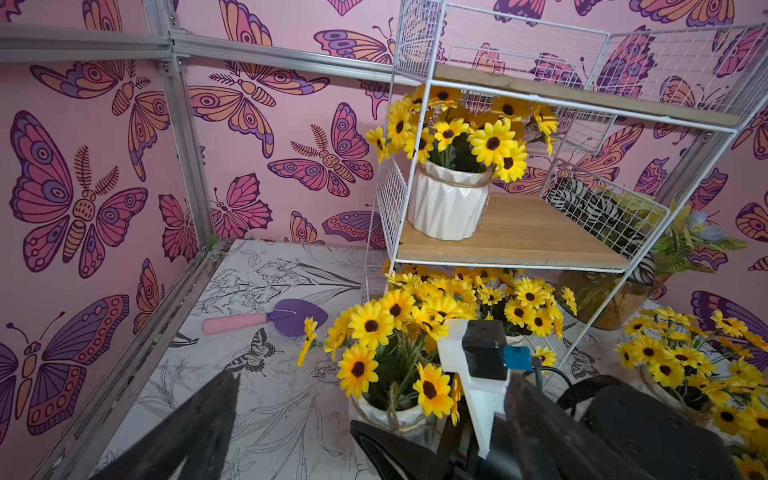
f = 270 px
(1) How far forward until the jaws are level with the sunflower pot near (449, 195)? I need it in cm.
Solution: Close to 22 cm.
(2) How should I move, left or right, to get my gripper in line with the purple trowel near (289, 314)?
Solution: It's left for the purple trowel near (289, 314).
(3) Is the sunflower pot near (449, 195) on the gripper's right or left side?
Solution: Right for the sunflower pot near (449, 195).
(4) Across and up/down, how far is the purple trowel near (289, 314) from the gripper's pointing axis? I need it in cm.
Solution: Move 15 cm left and 26 cm down.
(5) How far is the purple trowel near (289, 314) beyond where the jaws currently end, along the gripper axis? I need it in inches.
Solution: 12 in along the approach axis.
